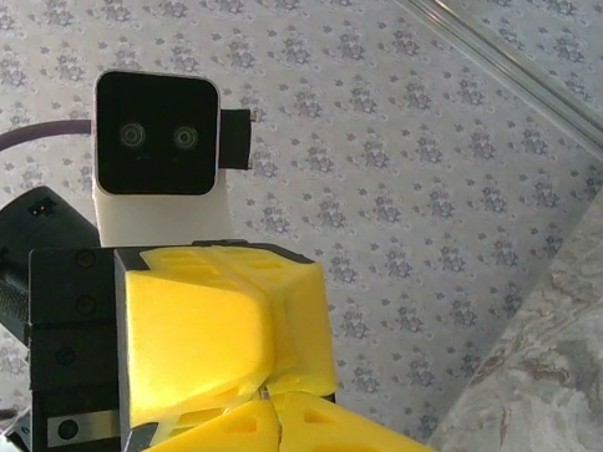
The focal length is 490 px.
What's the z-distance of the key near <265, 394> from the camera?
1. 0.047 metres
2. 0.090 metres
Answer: 2
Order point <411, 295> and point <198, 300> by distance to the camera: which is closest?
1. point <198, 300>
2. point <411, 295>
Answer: 1
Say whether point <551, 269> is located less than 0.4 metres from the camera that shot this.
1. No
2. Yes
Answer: 1
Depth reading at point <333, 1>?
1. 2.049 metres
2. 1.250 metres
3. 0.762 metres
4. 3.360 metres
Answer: 3
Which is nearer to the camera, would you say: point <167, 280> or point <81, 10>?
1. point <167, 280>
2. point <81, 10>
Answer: 1
